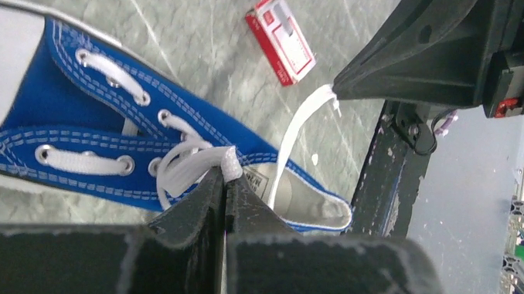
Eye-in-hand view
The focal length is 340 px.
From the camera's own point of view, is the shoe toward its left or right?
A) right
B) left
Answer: B
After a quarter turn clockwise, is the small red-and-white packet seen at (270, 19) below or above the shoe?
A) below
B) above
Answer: A
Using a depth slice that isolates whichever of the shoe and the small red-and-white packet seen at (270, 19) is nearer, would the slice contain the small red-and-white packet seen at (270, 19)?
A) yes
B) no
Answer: B
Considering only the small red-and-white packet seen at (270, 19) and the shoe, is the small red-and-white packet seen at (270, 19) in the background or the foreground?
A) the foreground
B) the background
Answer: B
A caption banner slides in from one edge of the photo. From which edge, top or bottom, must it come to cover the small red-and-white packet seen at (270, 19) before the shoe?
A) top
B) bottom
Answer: A
